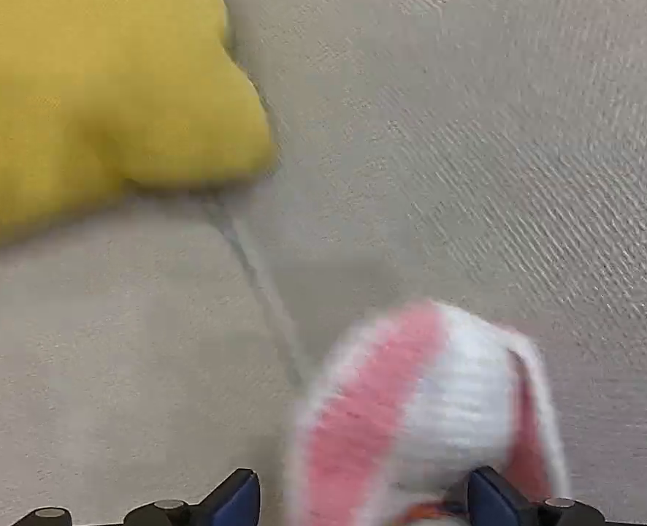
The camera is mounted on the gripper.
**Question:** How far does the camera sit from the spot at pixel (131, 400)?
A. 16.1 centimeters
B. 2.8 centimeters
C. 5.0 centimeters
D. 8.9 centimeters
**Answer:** A. 16.1 centimeters

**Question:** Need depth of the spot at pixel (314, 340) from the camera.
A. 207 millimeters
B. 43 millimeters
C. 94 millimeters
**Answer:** A. 207 millimeters

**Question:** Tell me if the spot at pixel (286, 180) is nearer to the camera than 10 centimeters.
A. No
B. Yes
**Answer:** A. No

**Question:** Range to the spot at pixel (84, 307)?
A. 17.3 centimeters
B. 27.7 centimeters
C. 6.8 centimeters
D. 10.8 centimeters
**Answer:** A. 17.3 centimeters

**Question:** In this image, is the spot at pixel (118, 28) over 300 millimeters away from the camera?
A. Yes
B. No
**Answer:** B. No

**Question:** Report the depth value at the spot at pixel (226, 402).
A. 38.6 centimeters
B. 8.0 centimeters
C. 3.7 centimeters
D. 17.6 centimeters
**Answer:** D. 17.6 centimeters

